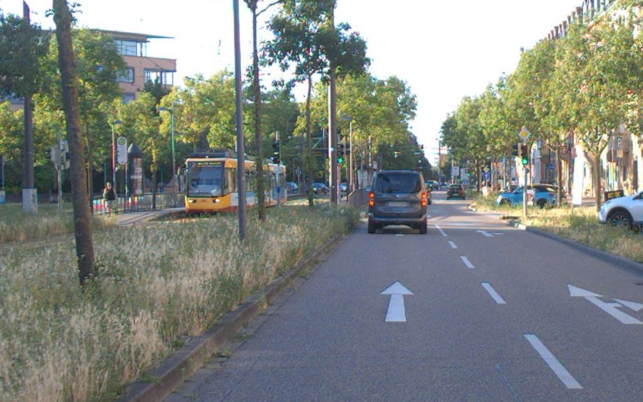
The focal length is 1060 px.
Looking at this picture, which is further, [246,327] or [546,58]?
[546,58]

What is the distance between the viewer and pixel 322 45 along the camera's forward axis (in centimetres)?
3601

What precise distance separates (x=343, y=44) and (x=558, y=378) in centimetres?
2858

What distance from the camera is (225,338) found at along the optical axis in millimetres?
10258

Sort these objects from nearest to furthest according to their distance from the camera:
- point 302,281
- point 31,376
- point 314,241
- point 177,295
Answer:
point 31,376
point 177,295
point 302,281
point 314,241

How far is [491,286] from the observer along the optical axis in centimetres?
1582

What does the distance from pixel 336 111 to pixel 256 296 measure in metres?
34.6

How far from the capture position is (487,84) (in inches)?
2875

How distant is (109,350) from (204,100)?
6596 cm

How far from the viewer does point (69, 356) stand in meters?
6.99

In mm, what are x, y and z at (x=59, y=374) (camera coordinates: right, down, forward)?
(-1593, 1006, 6689)

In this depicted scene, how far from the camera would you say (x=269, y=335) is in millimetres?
10837

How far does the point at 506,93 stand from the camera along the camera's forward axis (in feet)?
200

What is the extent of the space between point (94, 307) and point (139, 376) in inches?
37.8

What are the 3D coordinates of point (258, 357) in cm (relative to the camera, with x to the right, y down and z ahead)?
(-55, 132, 953)

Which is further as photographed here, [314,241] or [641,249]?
[314,241]

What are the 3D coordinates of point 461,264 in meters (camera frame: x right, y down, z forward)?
(2.70, 1.17, 20.30)

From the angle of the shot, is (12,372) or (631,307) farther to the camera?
(631,307)

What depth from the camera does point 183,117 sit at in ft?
250

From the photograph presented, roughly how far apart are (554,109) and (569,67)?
78.6 inches

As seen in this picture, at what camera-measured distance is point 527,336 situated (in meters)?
10.7

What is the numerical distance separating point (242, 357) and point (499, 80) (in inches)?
2600

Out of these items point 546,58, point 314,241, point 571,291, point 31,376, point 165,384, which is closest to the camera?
point 31,376
